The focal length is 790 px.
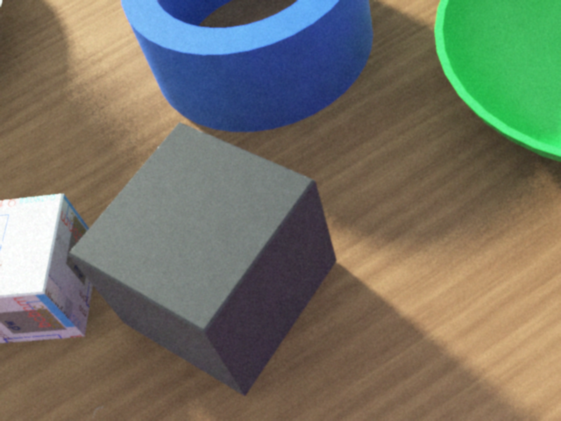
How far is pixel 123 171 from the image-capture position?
1.136 ft

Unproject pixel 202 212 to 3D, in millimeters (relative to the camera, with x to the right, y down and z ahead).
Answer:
(-26, 1, 258)

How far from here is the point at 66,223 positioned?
297 millimetres

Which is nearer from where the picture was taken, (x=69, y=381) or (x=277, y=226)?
(x=277, y=226)

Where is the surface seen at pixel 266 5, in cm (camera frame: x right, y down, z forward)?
(-0.7, -10.1, 38.8)

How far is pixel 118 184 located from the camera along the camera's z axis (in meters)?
0.343

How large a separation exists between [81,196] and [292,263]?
0.397ft

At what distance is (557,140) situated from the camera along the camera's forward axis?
0.993 ft

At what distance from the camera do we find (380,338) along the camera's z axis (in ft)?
0.918

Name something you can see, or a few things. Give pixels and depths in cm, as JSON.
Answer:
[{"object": "box", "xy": [210, 253], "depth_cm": 24.8}]

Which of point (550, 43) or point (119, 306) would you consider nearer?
point (119, 306)

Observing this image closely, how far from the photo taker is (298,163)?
0.330 metres

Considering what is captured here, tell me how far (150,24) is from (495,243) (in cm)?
16.2

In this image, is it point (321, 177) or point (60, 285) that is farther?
point (321, 177)

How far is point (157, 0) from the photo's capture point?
0.340 m

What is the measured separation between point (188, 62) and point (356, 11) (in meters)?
0.073

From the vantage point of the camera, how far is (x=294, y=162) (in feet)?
1.085
